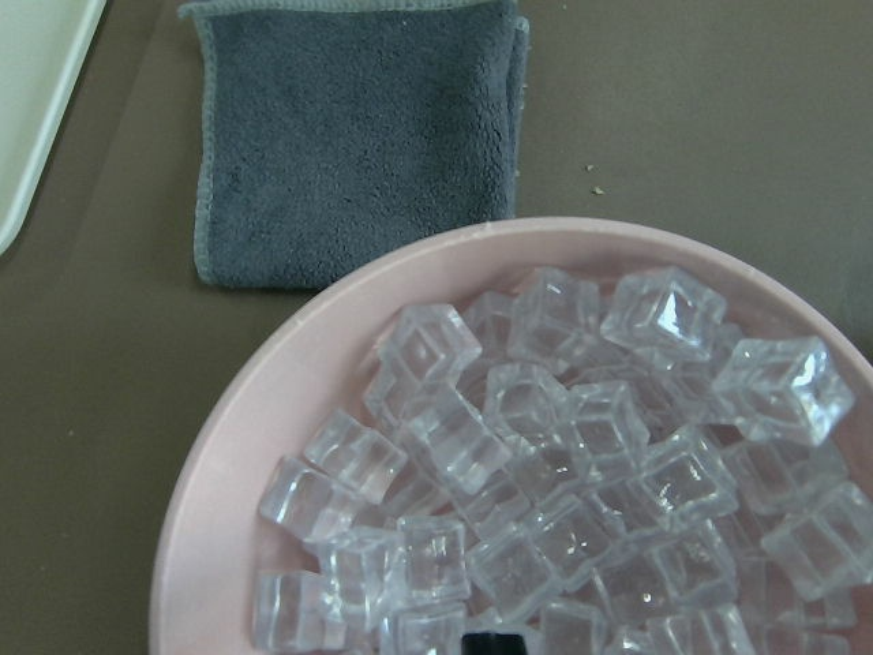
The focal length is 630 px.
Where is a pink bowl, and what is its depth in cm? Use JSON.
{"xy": [307, 369], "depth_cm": 18.2}
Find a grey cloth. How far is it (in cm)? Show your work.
Pixel: (362, 119)
Endpoints: (203, 144), (516, 144)
Size in pixels = 516 - 203 = 313 px
Real size ~ 12.5 cm
Distance from the camera = focal length * real size / size in pixels = 630 * 12.5 / 313 = 25.2 cm
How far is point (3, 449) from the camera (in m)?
0.251
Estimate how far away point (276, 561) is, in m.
0.198
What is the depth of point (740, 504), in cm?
18.3
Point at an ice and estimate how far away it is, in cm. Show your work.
Pixel: (780, 389)
Endpoints: (783, 340), (783, 438)
Size in pixels = 438 - 340 = 98 px
Real size ~ 2.7 cm
Distance from the camera = focal length * real size / size in pixels = 630 * 2.7 / 98 = 17.4 cm
